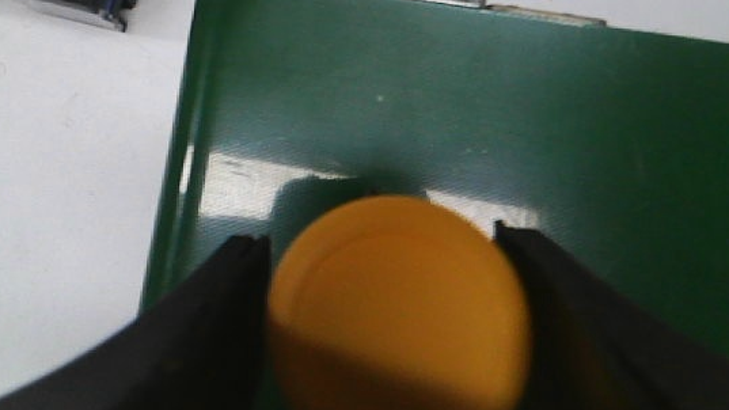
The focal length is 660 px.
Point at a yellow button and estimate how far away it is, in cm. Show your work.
Pixel: (401, 336)
Edges: (268, 317), (531, 340)
Size in pixels = sqrt((531 - 268)**2 + (340 - 317)**2) = 264 px
Actual size ~ 3.9 cm
Depth = focal length * actual size / size in pixels = 660 * 3.9 / 264 = 9.8 cm
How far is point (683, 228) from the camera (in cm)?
17.4
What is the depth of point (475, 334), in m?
0.096
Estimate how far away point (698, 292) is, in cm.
17.2
